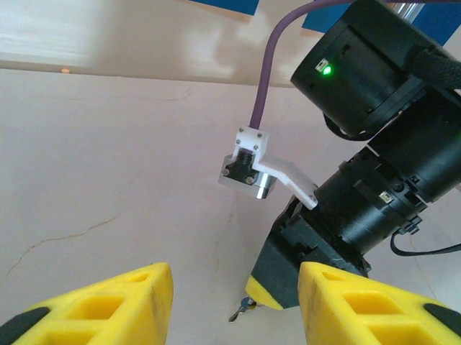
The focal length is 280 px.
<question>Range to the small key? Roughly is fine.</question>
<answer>25 cm</answer>
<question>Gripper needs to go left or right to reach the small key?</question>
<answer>Right</answer>
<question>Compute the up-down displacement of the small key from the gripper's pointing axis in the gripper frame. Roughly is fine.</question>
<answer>14 cm down</answer>
